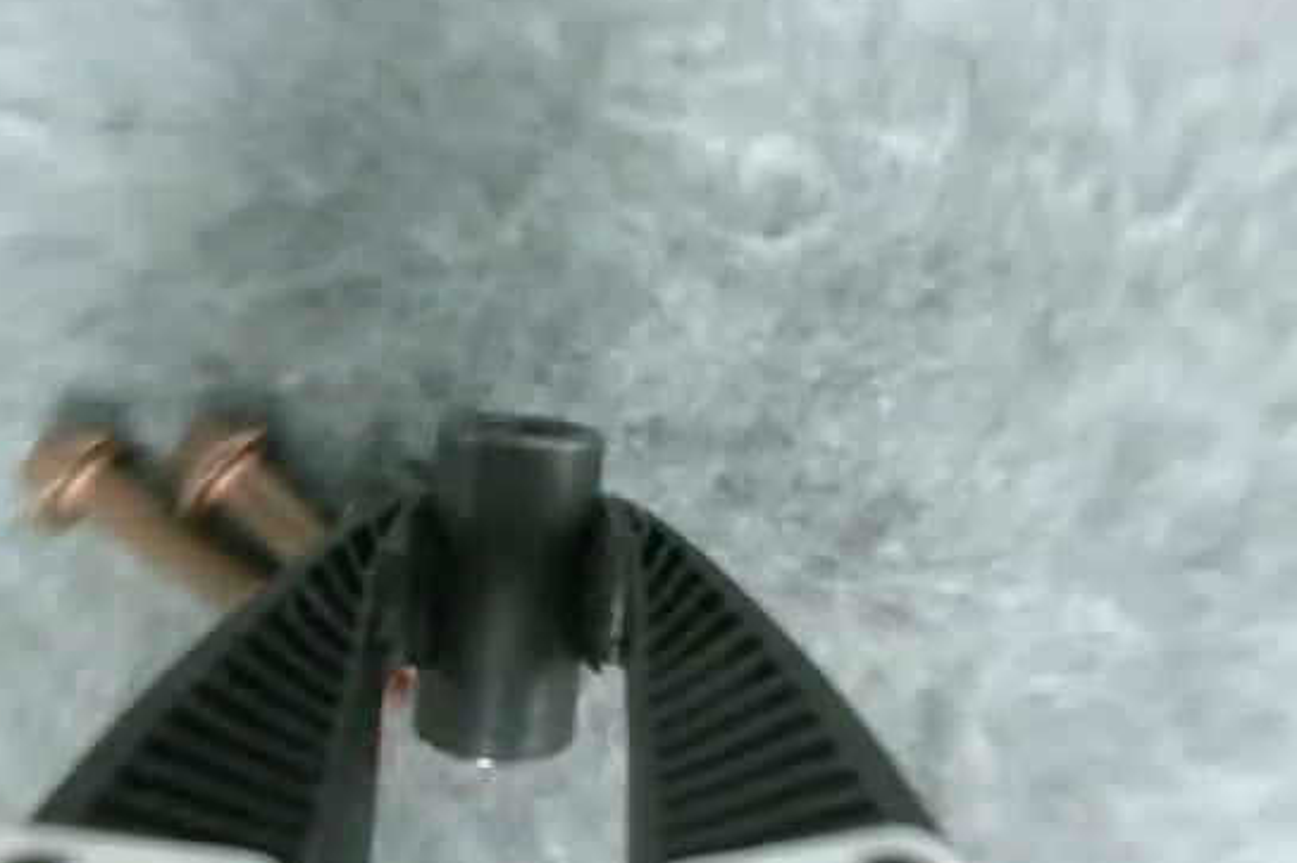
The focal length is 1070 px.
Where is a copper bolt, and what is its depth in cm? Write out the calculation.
Location: (75, 475)
Opposite edges: (38, 443), (200, 597)
Size in the image = √((200 − 38)² + (597 − 443)²) = 224 px
Actual size ≈ 3.9 cm
Depth = focal length × actual size ÷ size in the image = 1070 × 3.9 ÷ 224 = 18.6 cm
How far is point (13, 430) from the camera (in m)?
0.197
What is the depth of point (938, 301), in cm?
17.2
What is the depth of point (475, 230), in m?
0.186
